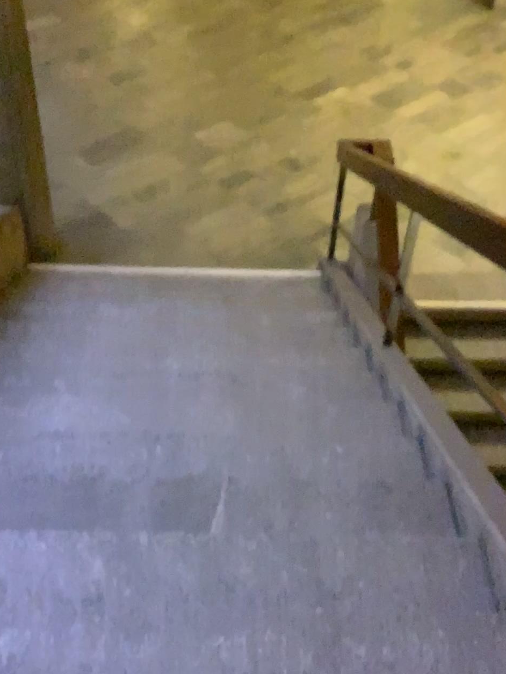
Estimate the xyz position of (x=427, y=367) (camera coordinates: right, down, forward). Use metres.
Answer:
(0.66, 0.12, 3.26)

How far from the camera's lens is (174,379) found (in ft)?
11.2

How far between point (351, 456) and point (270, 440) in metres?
0.29

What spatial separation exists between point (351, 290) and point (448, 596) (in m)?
2.66

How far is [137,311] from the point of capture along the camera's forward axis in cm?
428

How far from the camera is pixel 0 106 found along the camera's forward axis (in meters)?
4.88

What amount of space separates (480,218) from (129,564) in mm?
1362

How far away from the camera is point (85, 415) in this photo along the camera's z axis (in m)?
3.05

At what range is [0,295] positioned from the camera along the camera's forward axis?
4.55m

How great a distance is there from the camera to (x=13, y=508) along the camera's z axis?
96.2 inches

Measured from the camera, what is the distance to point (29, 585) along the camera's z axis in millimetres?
2015

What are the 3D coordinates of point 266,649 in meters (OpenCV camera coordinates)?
(0.03, 0.69, 1.85)

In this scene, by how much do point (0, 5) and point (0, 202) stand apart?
1051 millimetres

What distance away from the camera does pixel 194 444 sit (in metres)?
2.89

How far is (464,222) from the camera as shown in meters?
2.53

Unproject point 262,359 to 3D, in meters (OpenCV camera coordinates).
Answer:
(0.04, 0.10, 3.66)
